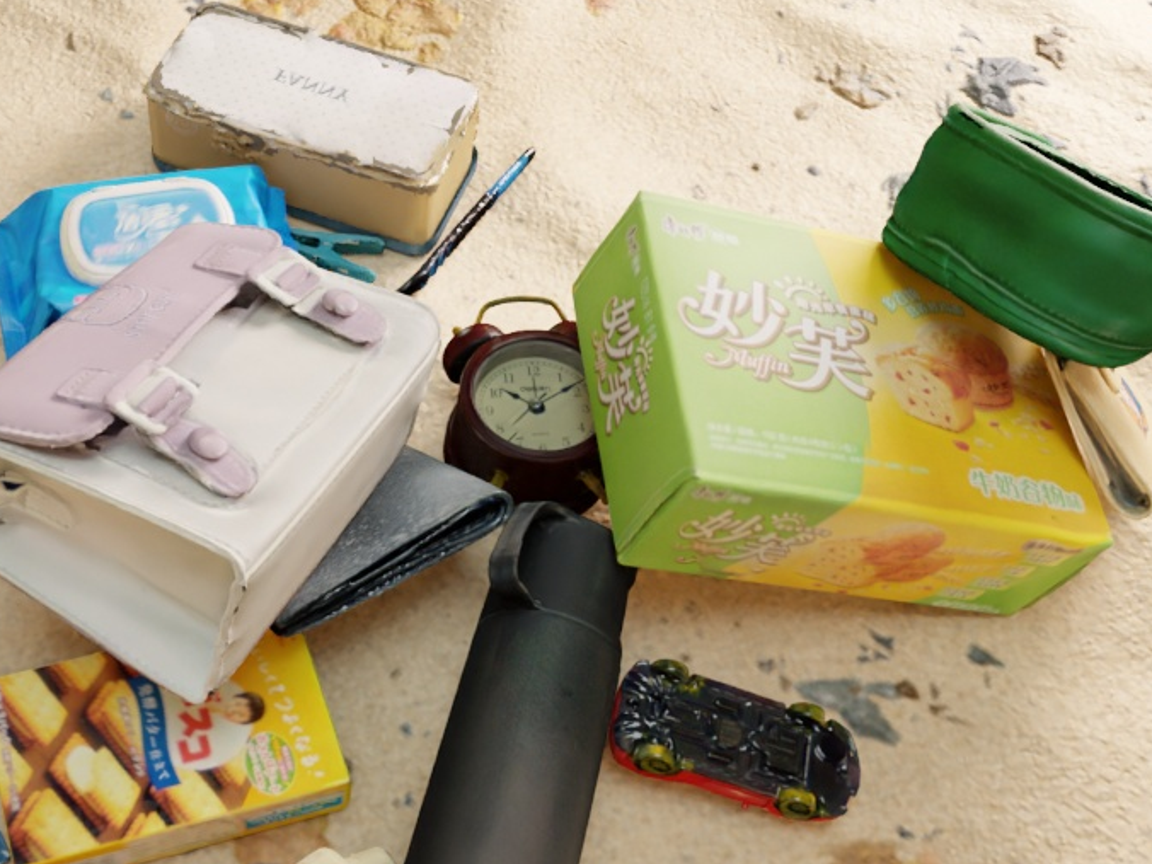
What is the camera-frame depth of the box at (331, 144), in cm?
83.1
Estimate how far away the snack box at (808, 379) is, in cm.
69.4
